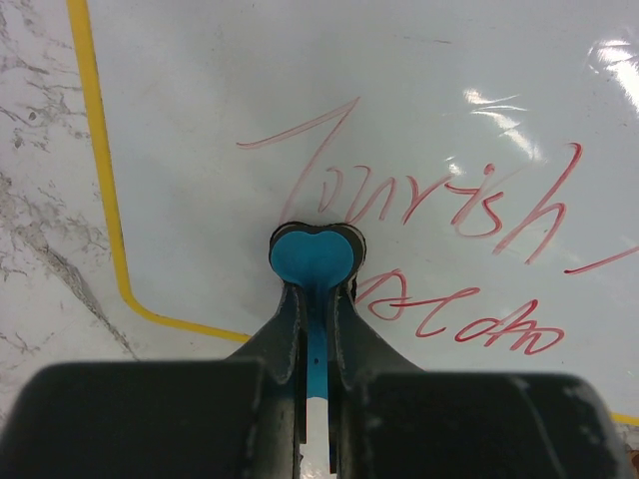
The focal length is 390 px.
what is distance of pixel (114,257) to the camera 214 millimetres
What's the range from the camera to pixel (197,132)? 223 millimetres
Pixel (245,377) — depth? 35 millimetres
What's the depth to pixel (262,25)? 195 millimetres
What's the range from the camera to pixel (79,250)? 212 millimetres
